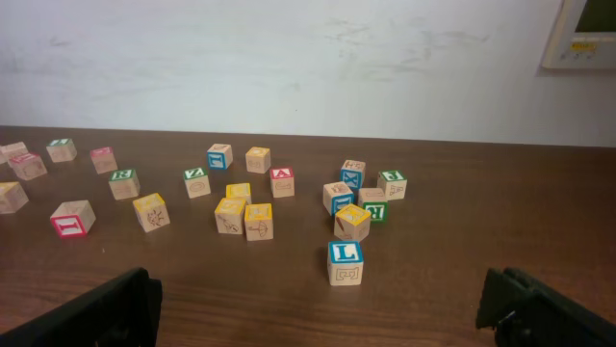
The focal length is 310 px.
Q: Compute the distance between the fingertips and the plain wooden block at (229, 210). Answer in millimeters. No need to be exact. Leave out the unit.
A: 285
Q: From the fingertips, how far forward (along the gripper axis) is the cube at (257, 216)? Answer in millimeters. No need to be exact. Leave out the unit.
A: 230
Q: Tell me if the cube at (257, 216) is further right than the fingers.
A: nope
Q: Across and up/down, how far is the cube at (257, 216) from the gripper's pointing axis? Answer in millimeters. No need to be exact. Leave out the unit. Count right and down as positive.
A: [-56, 121]
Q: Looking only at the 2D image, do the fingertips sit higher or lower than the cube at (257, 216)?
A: lower
